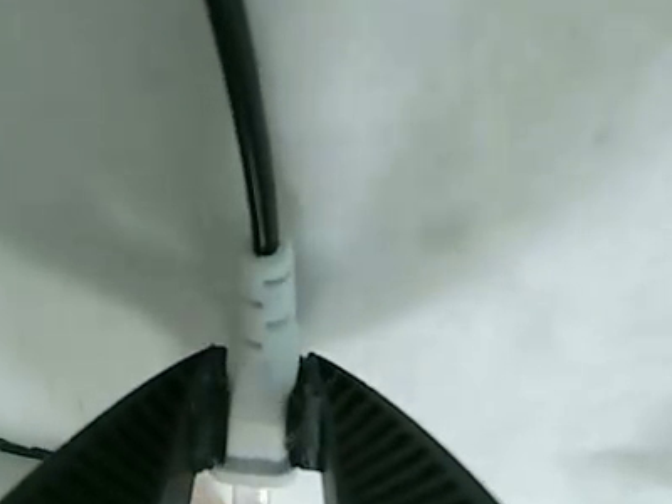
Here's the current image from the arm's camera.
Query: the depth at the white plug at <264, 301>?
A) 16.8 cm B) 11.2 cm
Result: B
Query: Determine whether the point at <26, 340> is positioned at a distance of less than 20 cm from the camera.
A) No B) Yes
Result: B
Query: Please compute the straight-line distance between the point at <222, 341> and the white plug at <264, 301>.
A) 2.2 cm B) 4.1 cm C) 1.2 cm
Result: A
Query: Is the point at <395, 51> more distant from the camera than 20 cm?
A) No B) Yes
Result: A
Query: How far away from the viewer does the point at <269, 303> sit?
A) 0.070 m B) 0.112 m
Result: B
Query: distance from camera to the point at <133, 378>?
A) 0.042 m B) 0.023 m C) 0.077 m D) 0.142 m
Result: D
